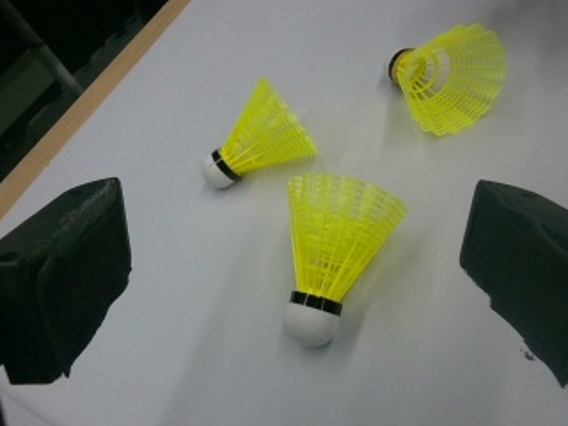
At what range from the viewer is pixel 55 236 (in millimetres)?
68

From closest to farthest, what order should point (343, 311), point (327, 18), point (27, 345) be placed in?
point (27, 345), point (343, 311), point (327, 18)

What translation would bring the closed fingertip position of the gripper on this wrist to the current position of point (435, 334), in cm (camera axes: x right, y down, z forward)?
(6.7, 5.1, 7.3)

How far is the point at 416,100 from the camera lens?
0.27 m

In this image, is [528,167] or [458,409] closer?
[458,409]

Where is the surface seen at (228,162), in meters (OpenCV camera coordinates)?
(-0.039, -0.035, 0.267)

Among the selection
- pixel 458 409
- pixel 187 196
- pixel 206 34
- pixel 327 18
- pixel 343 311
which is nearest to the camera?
pixel 458 409

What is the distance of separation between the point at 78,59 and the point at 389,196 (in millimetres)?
1892

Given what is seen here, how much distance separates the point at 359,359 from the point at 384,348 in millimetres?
13

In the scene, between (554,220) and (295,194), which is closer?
(554,220)

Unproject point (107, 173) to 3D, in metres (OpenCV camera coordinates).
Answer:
(-0.163, -0.037, 0.346)

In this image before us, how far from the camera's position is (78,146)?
1.281 feet

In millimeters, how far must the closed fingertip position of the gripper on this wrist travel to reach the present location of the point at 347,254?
81

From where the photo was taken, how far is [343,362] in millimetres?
190

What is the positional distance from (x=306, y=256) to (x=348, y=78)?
19.3 cm

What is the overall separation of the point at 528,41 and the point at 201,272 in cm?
28.6

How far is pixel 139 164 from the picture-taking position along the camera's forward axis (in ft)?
1.11

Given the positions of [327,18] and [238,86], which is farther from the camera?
[327,18]

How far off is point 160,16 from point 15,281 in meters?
0.64

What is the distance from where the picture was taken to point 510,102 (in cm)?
25.6

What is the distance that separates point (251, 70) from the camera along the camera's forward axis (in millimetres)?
377

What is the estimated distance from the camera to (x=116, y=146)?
369 millimetres

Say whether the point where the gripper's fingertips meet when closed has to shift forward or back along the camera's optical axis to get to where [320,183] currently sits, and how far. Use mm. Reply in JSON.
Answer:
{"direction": "forward", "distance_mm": 77}

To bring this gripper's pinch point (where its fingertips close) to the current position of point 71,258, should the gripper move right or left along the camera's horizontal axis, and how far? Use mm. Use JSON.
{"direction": "left", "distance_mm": 45}

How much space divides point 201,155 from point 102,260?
0.814 ft

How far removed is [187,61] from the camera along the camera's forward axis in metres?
0.43

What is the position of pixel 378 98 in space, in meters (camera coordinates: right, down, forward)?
(0.072, -0.087, 0.296)
